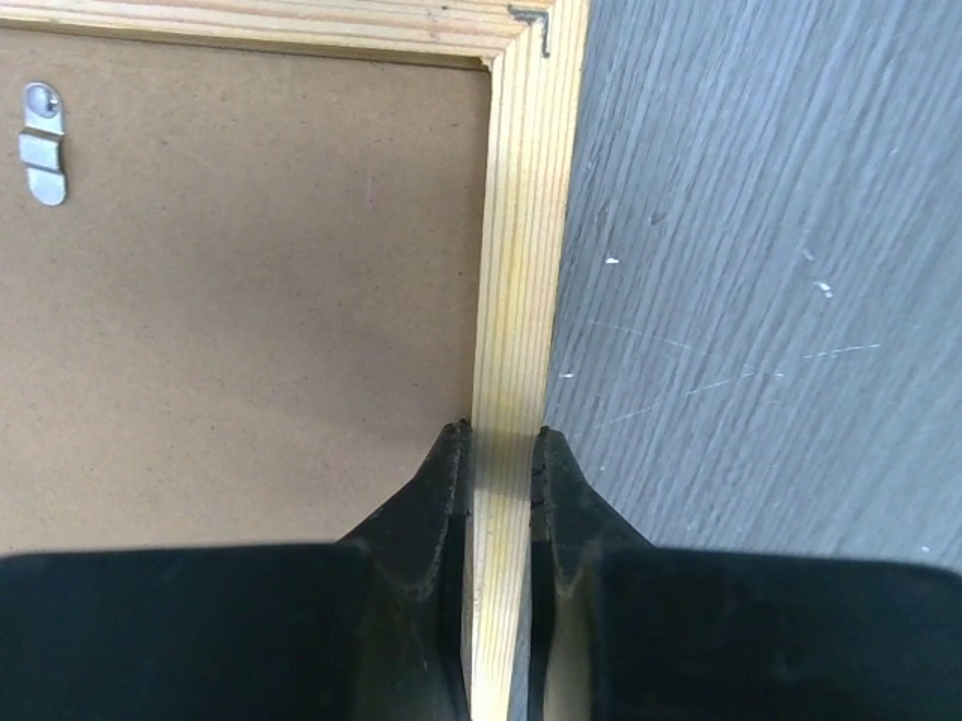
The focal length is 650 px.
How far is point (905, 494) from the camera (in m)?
0.196
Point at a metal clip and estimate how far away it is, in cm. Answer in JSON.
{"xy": [44, 108], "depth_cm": 14.5}
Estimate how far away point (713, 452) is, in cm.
19.1
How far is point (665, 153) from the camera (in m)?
0.154
